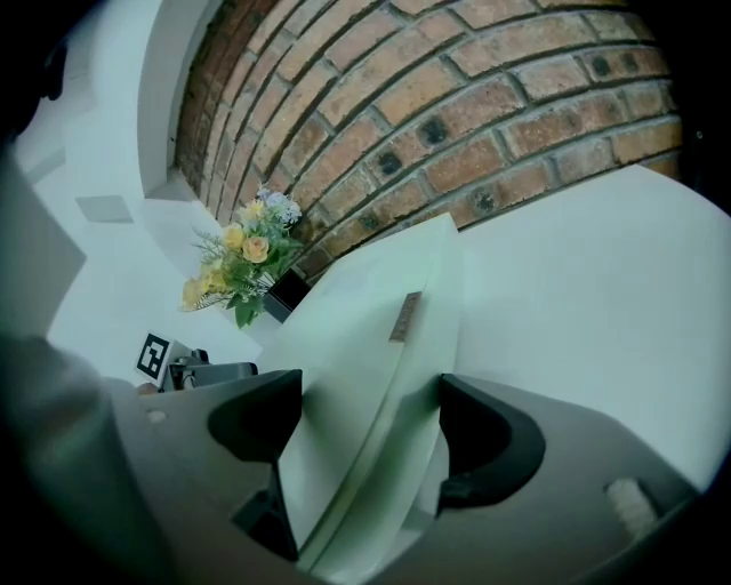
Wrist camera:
Question: Which of pixel (294, 273) and pixel (450, 149) is at the front, depth-wise?
Answer: pixel (450, 149)

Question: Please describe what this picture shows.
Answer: A gripper with black fingertips is positioned around a pale, flat-sided object on a white surface, with a bouquet of flowers in a dark container and a brick wall beyond.

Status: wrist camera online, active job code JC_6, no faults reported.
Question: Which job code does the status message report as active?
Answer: The active job code is JC_6.

Question: By what amount is pixel (330, 161) deeper than pixel (527, 338) (m)? Digits only.
Answer: 0.129

Question: Estimate how far from the lens pixel (486, 330) is. Use m. Digits only.
Answer: 0.141

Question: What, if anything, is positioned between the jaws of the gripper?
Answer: A pale, flat-sided object

Question: Which of pixel (250, 301) and the spot at (404, 317) is the camera farther from?
Answer: pixel (250, 301)

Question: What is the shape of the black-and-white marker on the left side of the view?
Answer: The marker is square.

